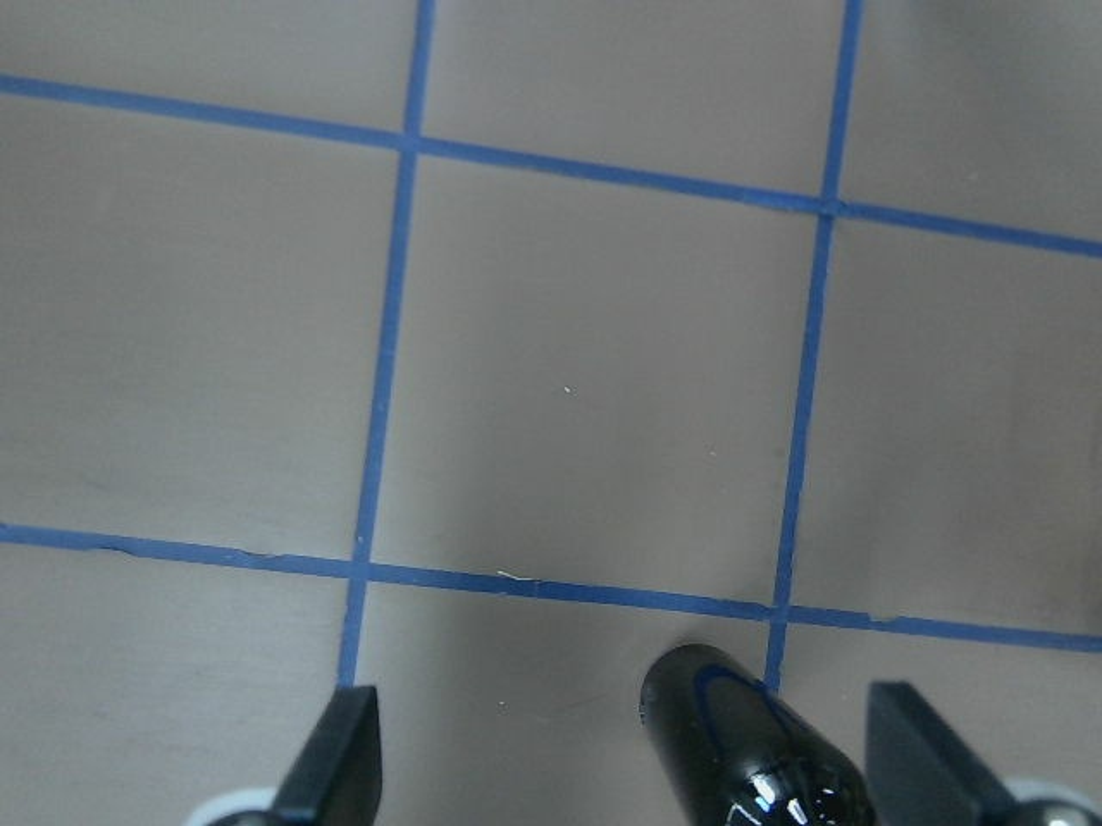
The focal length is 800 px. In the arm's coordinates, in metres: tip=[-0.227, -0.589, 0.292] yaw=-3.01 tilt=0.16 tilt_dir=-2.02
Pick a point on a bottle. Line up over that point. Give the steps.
Bottle: at (744, 761)
Spot straight below the gripper: (533, 531)
Offset right in the image ≈ 0.075 m
Offset up in the image ≈ -0.074 m
Image right, in the arm's axes = (cos(yaw), sin(yaw)) = (cos(-3.01), sin(-3.01)) = (-0.991, -0.131)
Image up, in the arm's axes = (-sin(yaw), cos(yaw)) = (0.131, -0.991)
Move = offset right * image right + offset up * image up = 0.075 * (-0.991, -0.131) + (-0.074) * (0.131, -0.991) = (-0.084, 0.064) m
Goal = tip + move = (-0.227, -0.589) + (-0.084, 0.064) = (-0.311, -0.525) m
Length of the move = sqrt((-0.084)^2 + 0.064^2) = 0.106 m
Lined up to begin with (within 0.02 m)? 0.106 >= 0.02, so no
